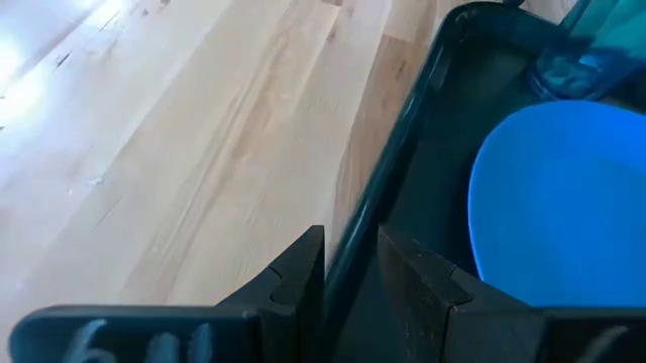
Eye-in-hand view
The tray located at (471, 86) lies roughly 23 centimetres from the fingertips.
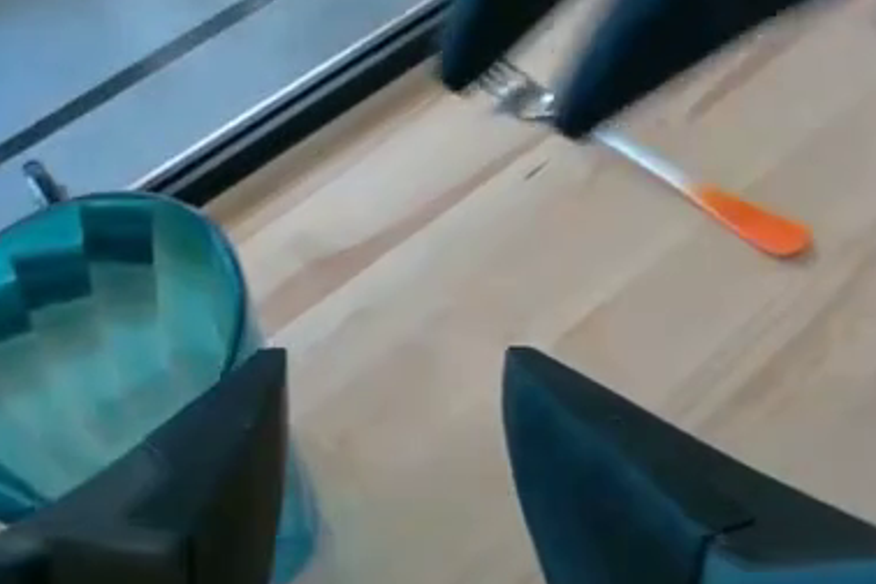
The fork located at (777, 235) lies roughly 30 centimetres from the fingertips.
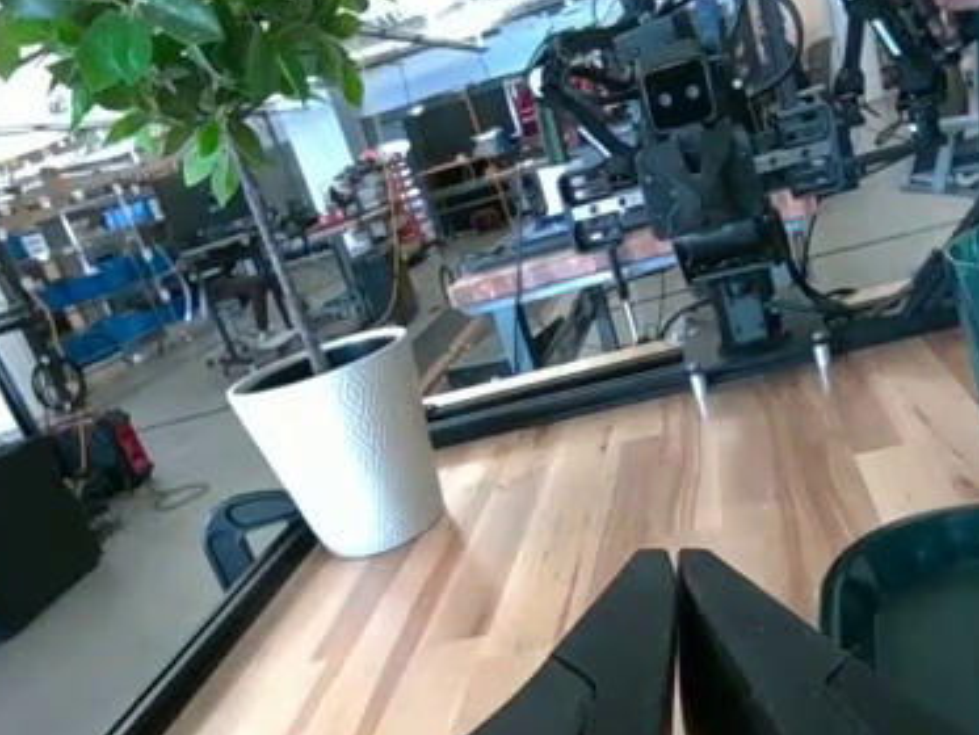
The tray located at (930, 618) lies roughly 30 centimetres from the fingertips.
